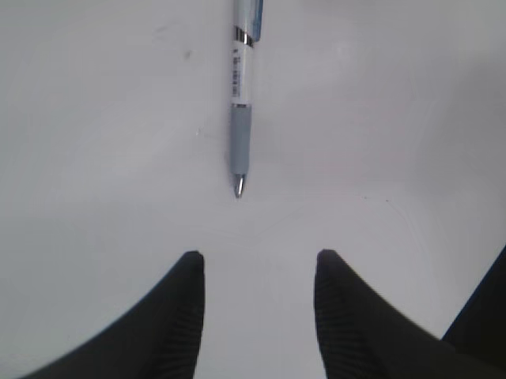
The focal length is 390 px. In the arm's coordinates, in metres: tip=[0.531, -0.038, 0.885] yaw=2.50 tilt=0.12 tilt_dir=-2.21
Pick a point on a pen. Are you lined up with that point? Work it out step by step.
Pen: pixel (251, 29)
Spot straight below the gripper: (258, 180)
Gap right in the picture ≈ -0.005 m
Gap up in the picture ≈ 0.086 m
Picture right, in the arm's axes = (cos(yaw), sin(yaw)) = (cos(2.50), sin(2.50)) = (-0.801, 0.598)
Picture up, in the arm's axes = (-sin(yaw), cos(yaw)) = (-0.598, -0.801)
Move = gap right × picture right + gap up × picture up = -0.005 × (-0.801, 0.598) + 0.086 × (-0.598, -0.801) = (-0.047, -0.072) m
New position = tip + move = (0.531, -0.038) + (-0.047, -0.072) = (0.484, -0.110) m
Length of the move = √((-0.047)² + (-0.072)²) = 0.086 m
Lined up (within 0.02 m)? 0.086 ≥ 0.02, so no
